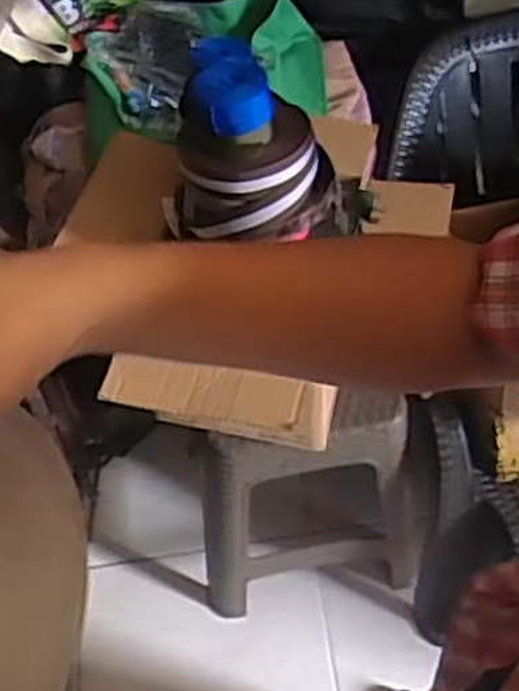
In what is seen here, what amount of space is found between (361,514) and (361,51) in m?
0.836

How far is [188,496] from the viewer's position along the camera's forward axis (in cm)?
163.1

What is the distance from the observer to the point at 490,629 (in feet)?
1.879

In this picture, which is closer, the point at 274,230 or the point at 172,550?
the point at 274,230

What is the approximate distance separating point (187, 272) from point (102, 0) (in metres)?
1.098

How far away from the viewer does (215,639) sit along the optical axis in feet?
4.878

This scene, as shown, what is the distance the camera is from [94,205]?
1.079 metres

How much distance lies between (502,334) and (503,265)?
31 mm

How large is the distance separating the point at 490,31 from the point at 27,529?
1.226 metres

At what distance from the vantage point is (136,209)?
3.603 ft

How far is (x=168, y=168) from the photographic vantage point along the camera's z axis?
1.111m

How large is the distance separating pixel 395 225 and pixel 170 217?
0.276m

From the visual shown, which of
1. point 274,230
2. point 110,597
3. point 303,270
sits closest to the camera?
point 303,270

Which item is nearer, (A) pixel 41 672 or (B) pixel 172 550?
(A) pixel 41 672

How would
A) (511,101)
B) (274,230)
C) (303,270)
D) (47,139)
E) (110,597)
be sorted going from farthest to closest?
(110,597) > (511,101) > (47,139) > (274,230) > (303,270)

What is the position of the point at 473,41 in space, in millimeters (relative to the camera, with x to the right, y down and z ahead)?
(332, -470, 1312)

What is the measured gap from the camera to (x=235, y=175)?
84.8cm

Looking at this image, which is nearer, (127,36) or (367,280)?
(367,280)

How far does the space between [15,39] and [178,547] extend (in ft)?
2.953

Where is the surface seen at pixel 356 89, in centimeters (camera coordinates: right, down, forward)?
(15.0, -39.4, 131.9)

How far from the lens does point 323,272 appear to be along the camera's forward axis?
0.358m

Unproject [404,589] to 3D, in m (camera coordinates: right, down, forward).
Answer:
(0.240, 0.400, 1.505)

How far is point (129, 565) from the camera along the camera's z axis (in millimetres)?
1561
